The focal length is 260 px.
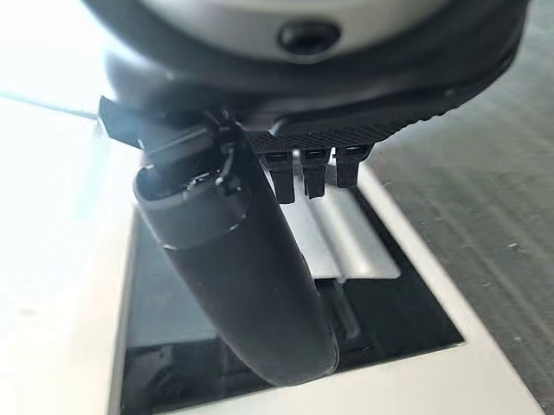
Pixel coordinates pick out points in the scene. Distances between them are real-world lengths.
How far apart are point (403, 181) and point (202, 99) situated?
0.91 meters

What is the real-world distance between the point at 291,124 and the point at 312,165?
9.5 centimetres

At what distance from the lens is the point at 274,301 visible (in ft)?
0.23

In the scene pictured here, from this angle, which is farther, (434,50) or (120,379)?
(120,379)

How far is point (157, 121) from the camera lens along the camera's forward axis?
54 millimetres

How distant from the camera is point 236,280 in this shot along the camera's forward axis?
0.215 feet

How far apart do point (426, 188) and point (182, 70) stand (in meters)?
0.87

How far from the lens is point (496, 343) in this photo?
58.5 centimetres

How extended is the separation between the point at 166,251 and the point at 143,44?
41 mm

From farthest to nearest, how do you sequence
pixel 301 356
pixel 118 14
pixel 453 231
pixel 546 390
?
pixel 453 231
pixel 546 390
pixel 301 356
pixel 118 14

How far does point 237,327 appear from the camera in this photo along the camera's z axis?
7.3 cm

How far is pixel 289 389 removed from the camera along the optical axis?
33.2 centimetres

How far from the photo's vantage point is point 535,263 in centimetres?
54.5

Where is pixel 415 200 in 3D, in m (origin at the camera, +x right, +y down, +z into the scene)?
(0.427, -0.051, 0.804)

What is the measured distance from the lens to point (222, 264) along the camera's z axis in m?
0.06

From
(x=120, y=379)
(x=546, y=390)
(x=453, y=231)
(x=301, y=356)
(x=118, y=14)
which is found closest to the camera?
(x=118, y=14)

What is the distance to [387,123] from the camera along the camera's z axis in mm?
65

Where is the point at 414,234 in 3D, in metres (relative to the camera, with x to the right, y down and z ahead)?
(0.400, 0.052, 0.759)

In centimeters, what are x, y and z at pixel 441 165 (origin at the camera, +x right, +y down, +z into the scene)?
(47.0, -14.6, 74.6)

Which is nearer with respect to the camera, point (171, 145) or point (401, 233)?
point (171, 145)

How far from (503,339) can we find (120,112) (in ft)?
2.63

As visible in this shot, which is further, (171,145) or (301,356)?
(301,356)

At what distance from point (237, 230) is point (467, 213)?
2.593ft
